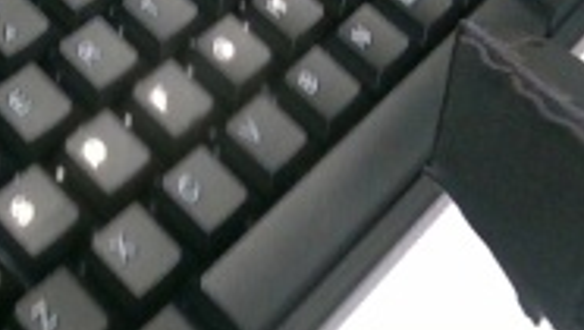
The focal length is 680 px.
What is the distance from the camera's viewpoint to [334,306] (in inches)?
5.61

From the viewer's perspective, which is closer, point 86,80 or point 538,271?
point 538,271

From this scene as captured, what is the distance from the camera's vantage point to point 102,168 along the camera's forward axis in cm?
13.4

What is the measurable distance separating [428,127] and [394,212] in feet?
0.07

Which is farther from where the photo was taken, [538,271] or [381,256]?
[381,256]

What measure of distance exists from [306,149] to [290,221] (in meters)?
0.02

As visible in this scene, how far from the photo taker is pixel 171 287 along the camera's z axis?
0.13 meters

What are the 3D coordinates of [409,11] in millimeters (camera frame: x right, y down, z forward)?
(28, -37, 171)

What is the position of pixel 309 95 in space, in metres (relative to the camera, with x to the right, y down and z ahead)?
(0.003, -0.015, 0.154)

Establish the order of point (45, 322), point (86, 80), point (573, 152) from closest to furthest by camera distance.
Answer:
point (573, 152), point (45, 322), point (86, 80)

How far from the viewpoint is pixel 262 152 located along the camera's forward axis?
0.476ft

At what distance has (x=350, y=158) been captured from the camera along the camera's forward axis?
15.2 cm

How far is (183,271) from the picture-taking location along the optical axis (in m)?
0.13

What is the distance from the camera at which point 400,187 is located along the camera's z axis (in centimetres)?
15.4

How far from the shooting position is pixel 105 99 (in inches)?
5.60

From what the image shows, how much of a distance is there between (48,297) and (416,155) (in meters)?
0.08

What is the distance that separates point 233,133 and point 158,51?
0.084 ft
